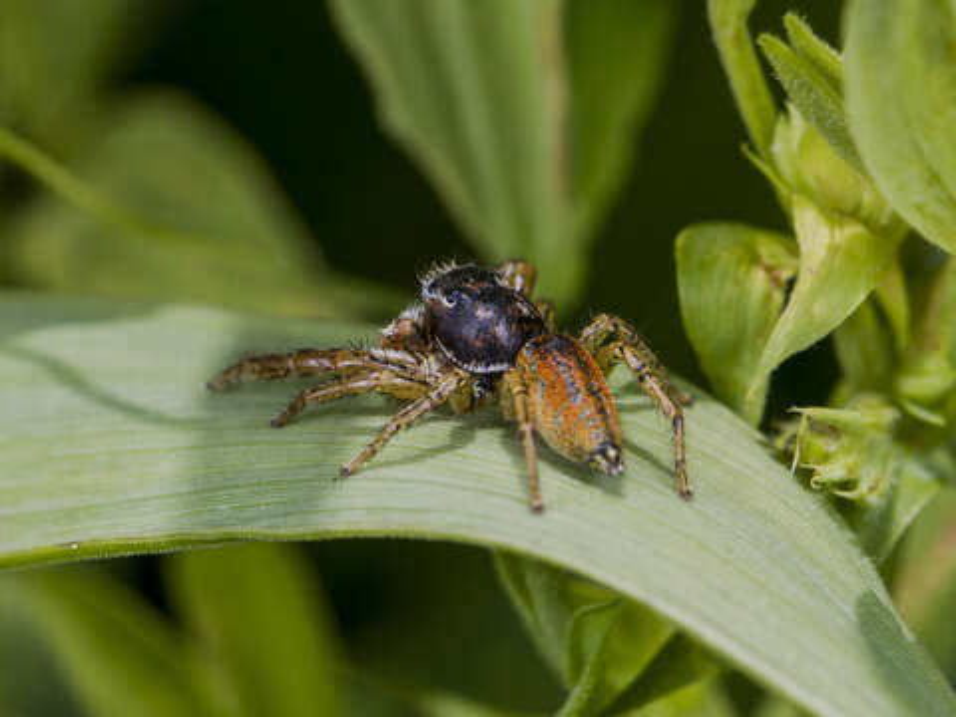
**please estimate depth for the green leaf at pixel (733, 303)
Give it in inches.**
Looking through the camera, the green leaf at pixel (733, 303) is about 1.6 inches away.

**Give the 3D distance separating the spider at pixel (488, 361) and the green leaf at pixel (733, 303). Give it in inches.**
The direct distance between the spider at pixel (488, 361) and the green leaf at pixel (733, 303) works out to 0.4 inches.

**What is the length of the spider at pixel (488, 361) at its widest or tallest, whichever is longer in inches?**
In real life, the spider at pixel (488, 361) is about 0.6 inches long.

